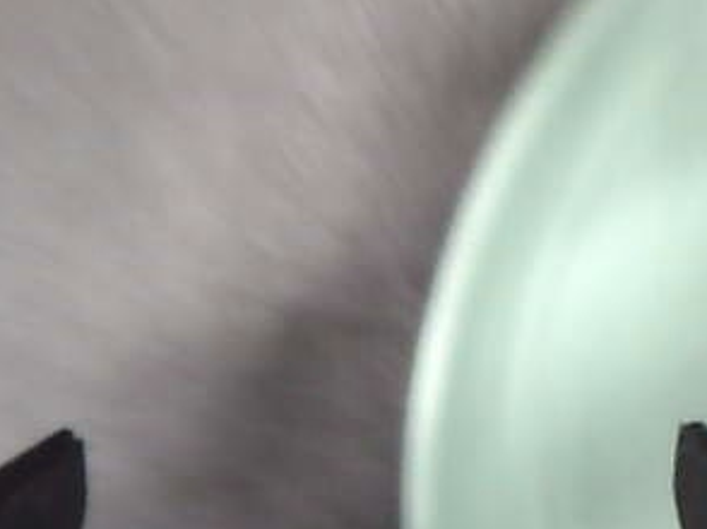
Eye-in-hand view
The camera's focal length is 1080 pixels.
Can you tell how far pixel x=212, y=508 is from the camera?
16.3 centimeters.
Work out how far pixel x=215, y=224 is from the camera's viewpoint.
15.7 centimeters.
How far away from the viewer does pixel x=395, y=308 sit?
That's 16.0 centimeters.
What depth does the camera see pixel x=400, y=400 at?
Approximately 16.2 centimeters.
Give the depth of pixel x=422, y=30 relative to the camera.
It's roughly 15.4 centimeters from the lens.
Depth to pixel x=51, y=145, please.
I'd say 15.3 centimeters.
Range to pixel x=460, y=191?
Pixel x=460, y=191 sits about 15.8 centimeters away.
